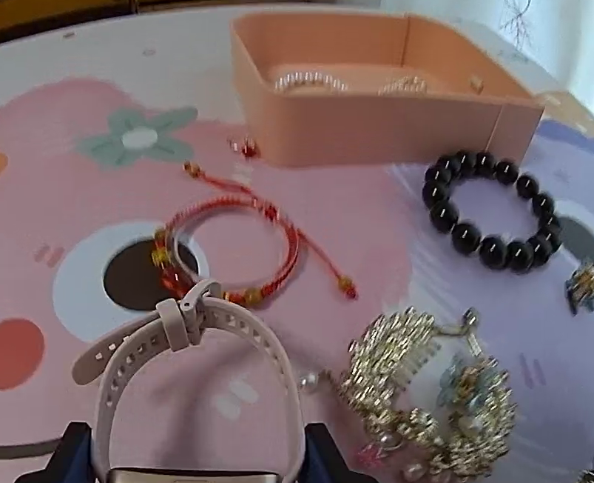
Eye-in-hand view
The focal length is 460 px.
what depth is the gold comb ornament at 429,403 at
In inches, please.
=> approximately 6.3 inches
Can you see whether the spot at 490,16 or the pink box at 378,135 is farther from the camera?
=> the spot at 490,16
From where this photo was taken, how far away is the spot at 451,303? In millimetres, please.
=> approximately 195 millimetres
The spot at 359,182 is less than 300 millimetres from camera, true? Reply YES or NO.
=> YES
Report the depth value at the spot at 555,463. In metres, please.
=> approximately 0.149 metres
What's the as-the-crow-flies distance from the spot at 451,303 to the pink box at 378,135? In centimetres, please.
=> approximately 9.7 centimetres
